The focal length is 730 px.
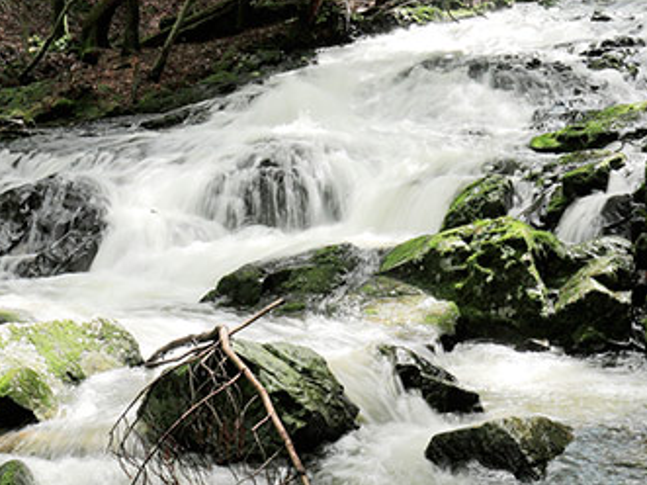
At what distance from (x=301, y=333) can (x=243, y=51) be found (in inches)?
428

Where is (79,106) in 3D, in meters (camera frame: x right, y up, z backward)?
(-4.79, 2.66, -13.73)

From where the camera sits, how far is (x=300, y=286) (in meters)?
7.09

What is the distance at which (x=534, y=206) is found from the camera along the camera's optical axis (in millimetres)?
7744

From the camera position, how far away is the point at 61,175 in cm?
995

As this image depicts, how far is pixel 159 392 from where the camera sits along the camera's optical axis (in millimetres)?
4104

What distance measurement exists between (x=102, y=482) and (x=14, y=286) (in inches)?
182

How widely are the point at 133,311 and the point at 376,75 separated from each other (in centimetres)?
872

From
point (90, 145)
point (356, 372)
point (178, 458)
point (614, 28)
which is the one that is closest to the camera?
point (178, 458)

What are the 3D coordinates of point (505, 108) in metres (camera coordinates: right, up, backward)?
(2.97, 2.25, -12.41)

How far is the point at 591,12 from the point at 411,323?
1388 centimetres

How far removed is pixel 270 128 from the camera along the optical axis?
39.9 ft

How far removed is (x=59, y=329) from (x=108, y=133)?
25.8 feet

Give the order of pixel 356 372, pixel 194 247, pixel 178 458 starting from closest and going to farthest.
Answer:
pixel 178 458
pixel 356 372
pixel 194 247

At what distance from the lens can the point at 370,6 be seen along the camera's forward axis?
17996mm

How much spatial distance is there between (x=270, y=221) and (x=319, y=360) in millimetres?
5094

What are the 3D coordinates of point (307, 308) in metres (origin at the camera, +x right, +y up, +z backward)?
(-0.16, -0.58, -6.71)

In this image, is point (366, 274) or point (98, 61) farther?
point (98, 61)

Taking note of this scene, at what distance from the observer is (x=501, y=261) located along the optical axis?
20.8ft

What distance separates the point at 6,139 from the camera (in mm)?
11997

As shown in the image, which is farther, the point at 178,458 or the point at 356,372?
the point at 356,372

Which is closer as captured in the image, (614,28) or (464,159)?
(464,159)

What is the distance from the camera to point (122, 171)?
1051 cm
